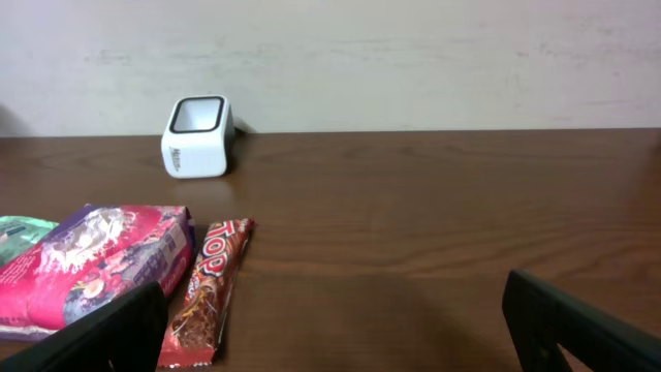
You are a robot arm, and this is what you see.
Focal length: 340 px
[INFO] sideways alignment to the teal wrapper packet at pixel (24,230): 30.4 centimeters to the left
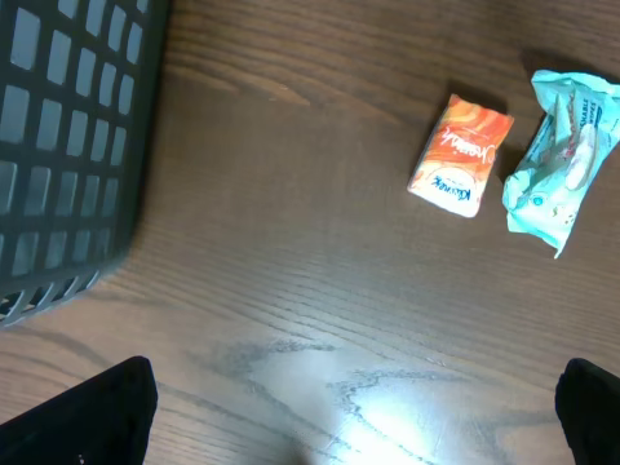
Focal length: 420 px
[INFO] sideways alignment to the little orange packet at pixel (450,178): 6.5 centimeters to the right
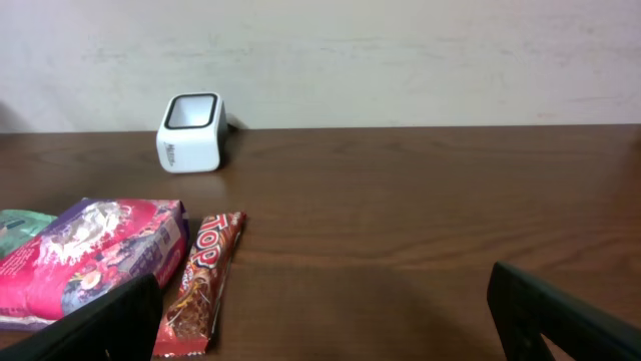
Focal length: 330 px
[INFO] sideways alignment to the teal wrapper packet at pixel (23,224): 30.3 centimeters to the left
